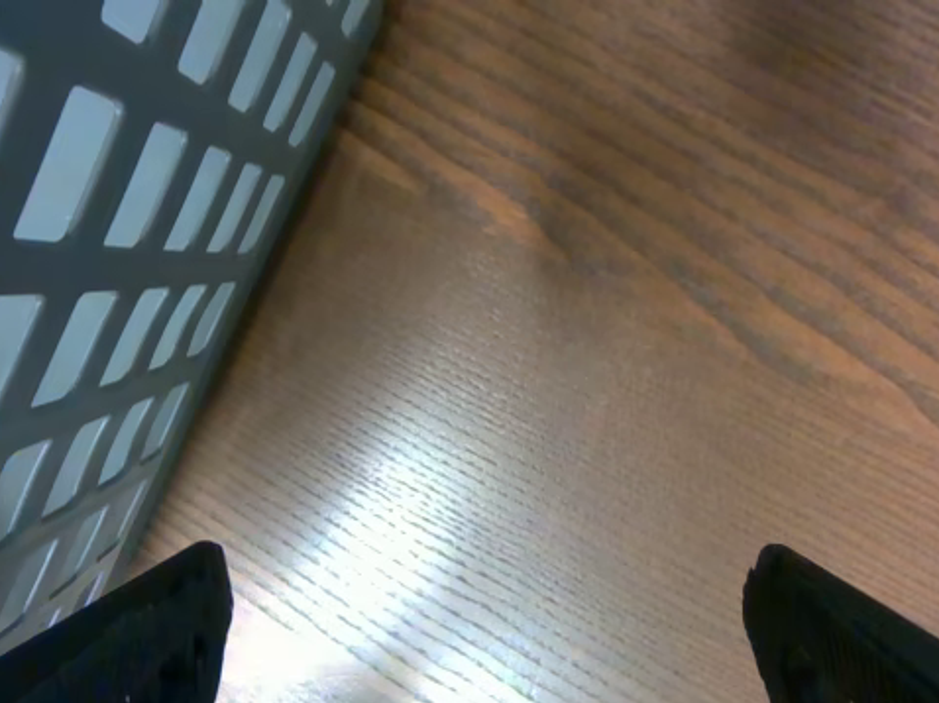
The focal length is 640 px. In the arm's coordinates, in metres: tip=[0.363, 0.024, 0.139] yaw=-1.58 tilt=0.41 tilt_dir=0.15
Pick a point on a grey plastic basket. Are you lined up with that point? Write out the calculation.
Grey plastic basket: pixel (30, 246)
Spot straight below the gripper: (507, 422)
Offset right in the image ≈ -0.071 m
Offset up in the image ≈ 0.050 m
Image right, in the arm's axes = (cos(yaw), sin(yaw)) = (cos(-1.58), sin(-1.58)) = (-0.009, -1.000)
Image up, in the arm's axes = (-sin(yaw), cos(yaw)) = (1.000, -0.009)
Move = offset right × image right + offset up × image up = -0.071 × (-0.009, -1.000) + 0.050 × (1.000, -0.009) = (0.051, 0.071) m
Goal = tip + move = (0.363, 0.024) + (0.051, 0.071) = (0.414, 0.095) m
Distance to move = √(0.051² + 0.071²) = 0.087 m
Lined up (within 0.02 m)? 0.087 ≥ 0.02, so no
